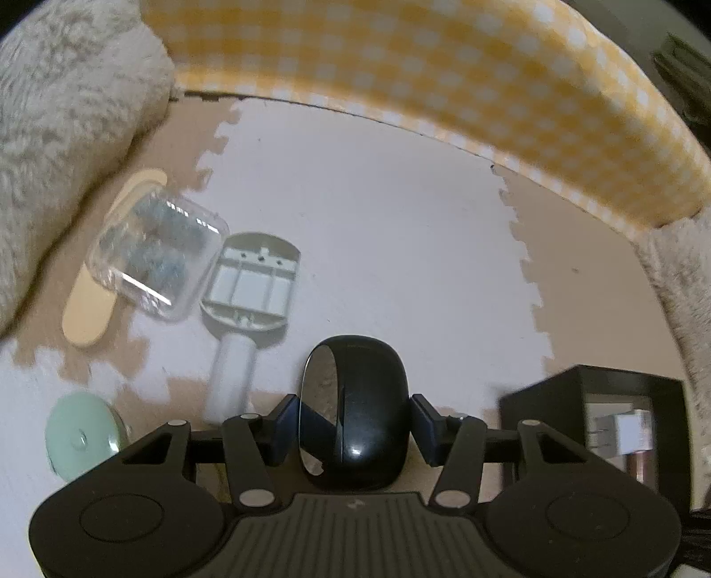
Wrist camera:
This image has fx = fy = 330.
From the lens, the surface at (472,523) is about 5.2 cm away.
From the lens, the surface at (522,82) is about 21.9 cm away.
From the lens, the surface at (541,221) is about 30.9 cm away.
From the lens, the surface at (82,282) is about 14.2 cm away.
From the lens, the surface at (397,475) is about 13.1 cm away.
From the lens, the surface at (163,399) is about 14.7 cm away.
